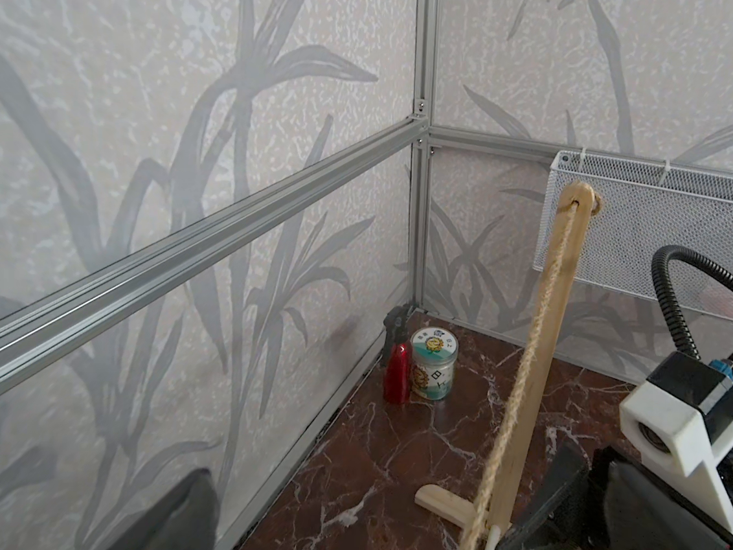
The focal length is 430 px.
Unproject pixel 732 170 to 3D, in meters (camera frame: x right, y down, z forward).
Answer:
(0.577, -0.154, 0.616)

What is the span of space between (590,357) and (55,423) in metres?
0.87

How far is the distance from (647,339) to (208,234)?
0.81 meters

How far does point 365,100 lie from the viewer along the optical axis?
0.67m

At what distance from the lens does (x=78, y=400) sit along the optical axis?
40.8 centimetres

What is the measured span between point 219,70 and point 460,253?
634 mm

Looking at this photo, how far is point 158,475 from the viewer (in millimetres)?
510

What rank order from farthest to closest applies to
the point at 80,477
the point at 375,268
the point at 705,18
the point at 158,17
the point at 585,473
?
the point at 375,268 → the point at 705,18 → the point at 80,477 → the point at 158,17 → the point at 585,473

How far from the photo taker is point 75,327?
1.140 feet

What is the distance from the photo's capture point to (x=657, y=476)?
0.25 metres

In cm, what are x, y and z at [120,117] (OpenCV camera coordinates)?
(-19.6, -12.1, 36.7)

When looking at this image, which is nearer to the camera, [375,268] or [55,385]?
[55,385]

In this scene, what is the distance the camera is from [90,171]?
36.0 centimetres

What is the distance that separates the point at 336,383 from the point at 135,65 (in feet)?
1.94

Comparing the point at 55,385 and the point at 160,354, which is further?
the point at 160,354

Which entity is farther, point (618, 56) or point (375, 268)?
point (375, 268)

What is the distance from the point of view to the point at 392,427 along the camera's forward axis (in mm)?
731

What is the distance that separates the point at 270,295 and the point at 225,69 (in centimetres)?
26.9

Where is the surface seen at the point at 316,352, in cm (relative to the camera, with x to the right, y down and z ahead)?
(-7.6, 11.6, 73.7)

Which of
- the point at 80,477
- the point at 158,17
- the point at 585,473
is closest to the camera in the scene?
the point at 585,473

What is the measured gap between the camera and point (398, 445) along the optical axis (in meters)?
0.70

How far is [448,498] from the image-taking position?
622 millimetres

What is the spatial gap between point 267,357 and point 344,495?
21.2 centimetres
